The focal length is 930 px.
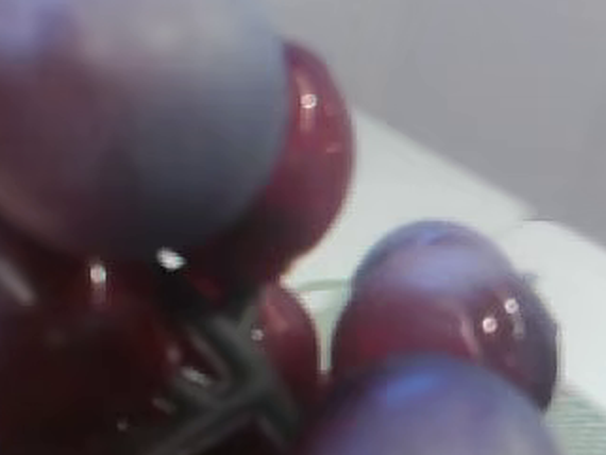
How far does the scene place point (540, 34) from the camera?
827 millimetres

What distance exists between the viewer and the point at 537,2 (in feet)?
2.69

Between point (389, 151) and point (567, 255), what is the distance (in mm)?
201

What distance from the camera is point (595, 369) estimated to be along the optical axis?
67.8 centimetres

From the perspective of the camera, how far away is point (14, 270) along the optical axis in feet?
0.26

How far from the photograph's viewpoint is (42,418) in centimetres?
8.0

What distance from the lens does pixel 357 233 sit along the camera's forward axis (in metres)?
0.77

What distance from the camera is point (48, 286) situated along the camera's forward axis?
7.8 cm

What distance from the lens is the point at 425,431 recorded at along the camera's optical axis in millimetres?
68

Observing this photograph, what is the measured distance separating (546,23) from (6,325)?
80.4 centimetres

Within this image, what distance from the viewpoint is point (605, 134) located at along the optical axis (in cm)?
81.2

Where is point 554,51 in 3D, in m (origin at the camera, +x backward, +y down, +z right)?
(-0.824, -0.156, 0.223)

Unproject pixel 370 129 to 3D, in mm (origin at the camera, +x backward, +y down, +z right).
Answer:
(-939, -99, 69)

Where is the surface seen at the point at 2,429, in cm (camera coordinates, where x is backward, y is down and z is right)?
(-8.0, 1.7, -2.6)
